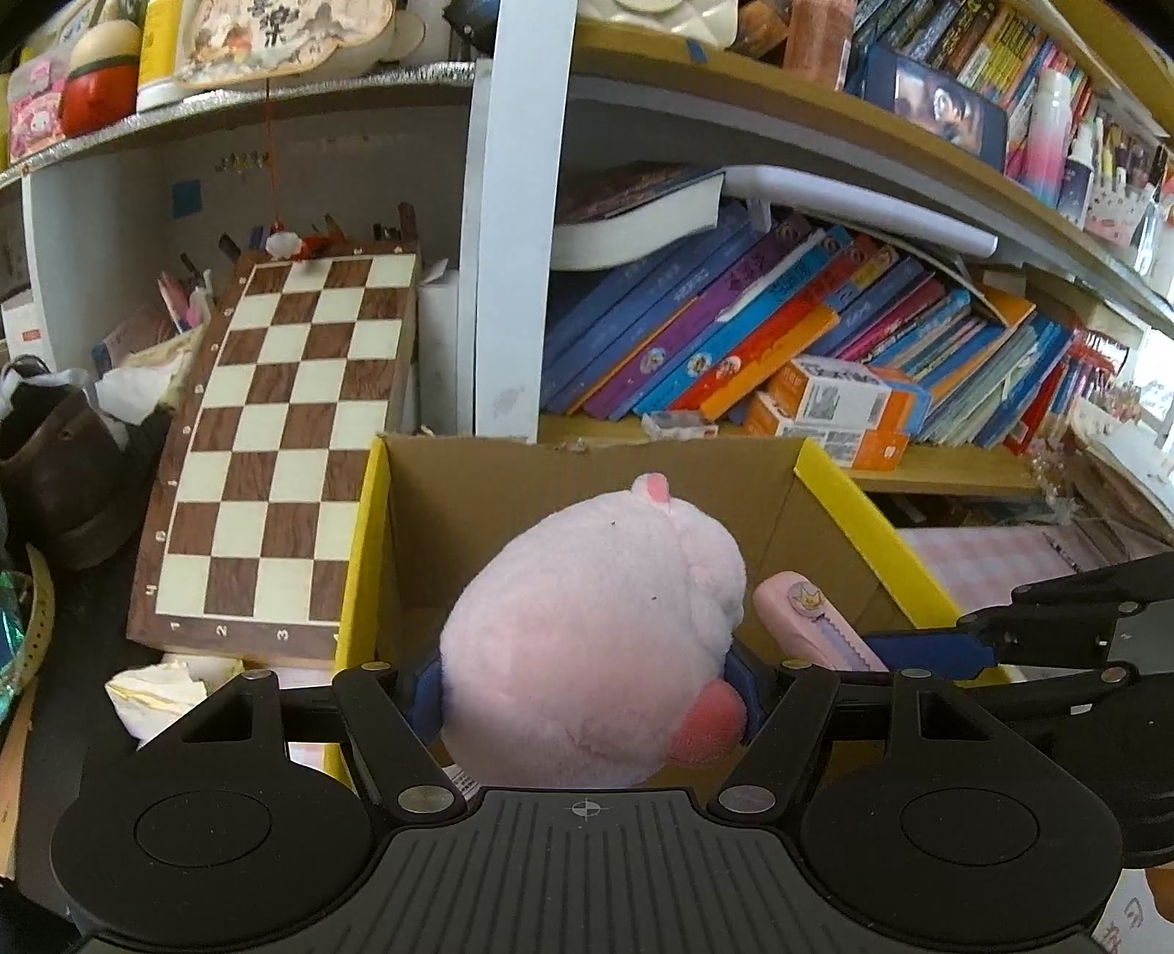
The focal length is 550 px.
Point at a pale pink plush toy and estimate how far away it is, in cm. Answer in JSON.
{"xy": [594, 646], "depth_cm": 10.6}
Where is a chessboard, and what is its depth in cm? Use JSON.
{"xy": [285, 454], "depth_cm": 26.2}
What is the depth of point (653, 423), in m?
0.420
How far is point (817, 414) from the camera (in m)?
0.396
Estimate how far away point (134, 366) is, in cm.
33.9
